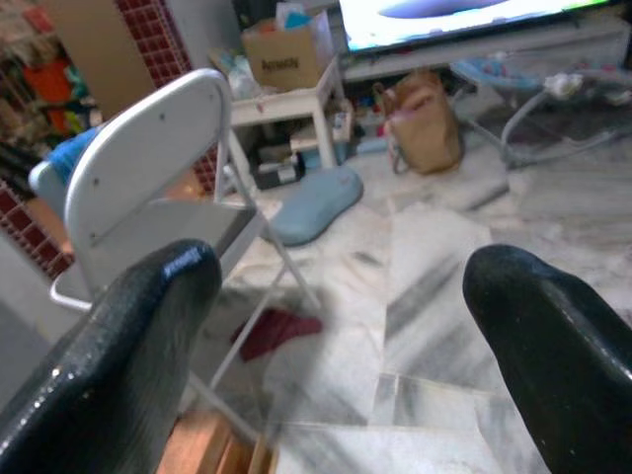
Estimate the distance from the camera to the surface at [72, 336]. Report lengths in cm.
6.1 cm

Does the gap between the lens and the surface at [304, 398] exceed 200 cm? True or false?
false

Report the point-to-point distance between the surface at [444, 300] and the surface at [450, 367]. Report lengths in cm.
19.8 cm

closer one? the surface at [450, 367] / the surface at [363, 266]
the surface at [450, 367]

Along the viewing direction, how far away is the surface at [444, 300], in cm?
104.3 cm

How far from the camera would you say the surface at [559, 319] is, in cm?
6.6 cm

